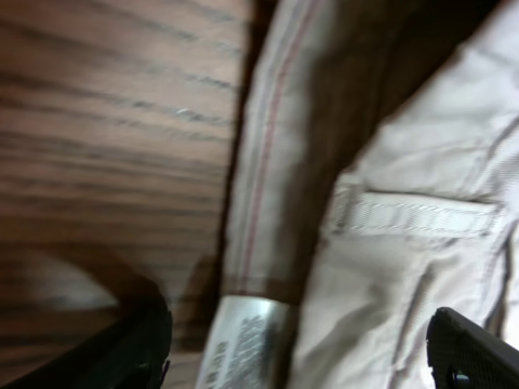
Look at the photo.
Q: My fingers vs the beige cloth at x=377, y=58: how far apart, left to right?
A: Approximately 2.4 cm right.
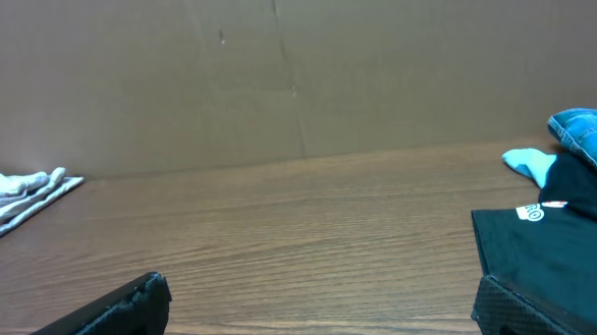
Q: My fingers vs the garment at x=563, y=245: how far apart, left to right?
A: Approximately 23.6 cm right.
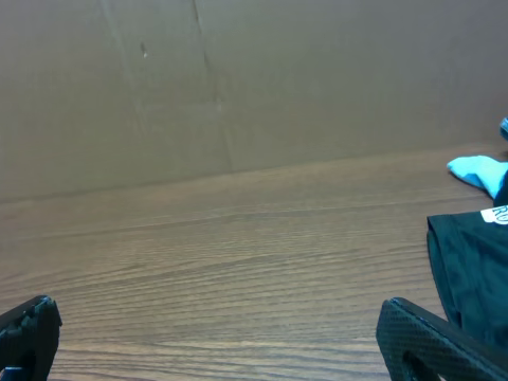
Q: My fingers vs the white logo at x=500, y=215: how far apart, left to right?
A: Approximately 28.5 cm right.
